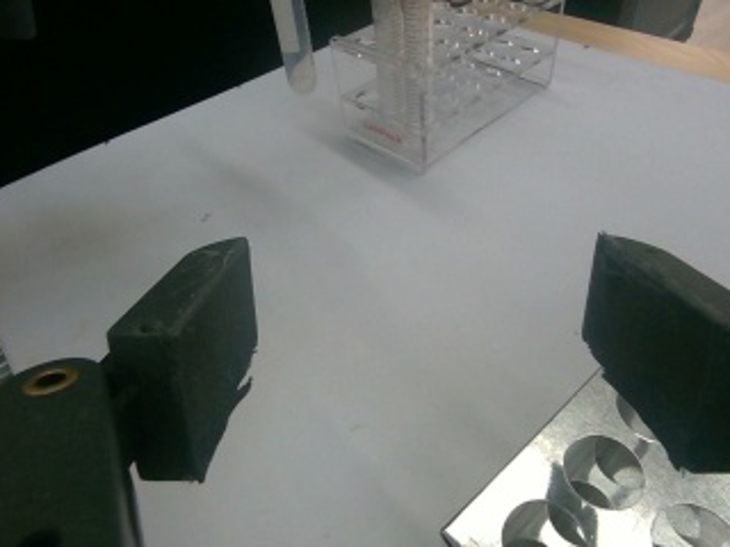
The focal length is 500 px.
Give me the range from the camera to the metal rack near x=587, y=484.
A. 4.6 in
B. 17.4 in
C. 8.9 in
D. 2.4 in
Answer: A
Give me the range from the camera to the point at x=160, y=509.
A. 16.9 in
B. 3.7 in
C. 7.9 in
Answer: C
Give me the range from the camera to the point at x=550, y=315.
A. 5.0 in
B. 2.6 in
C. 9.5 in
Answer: C
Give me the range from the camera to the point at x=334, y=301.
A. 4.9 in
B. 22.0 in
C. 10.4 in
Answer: C
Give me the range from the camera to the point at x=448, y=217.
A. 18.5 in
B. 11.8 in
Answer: B
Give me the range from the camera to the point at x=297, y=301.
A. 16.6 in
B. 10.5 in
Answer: B
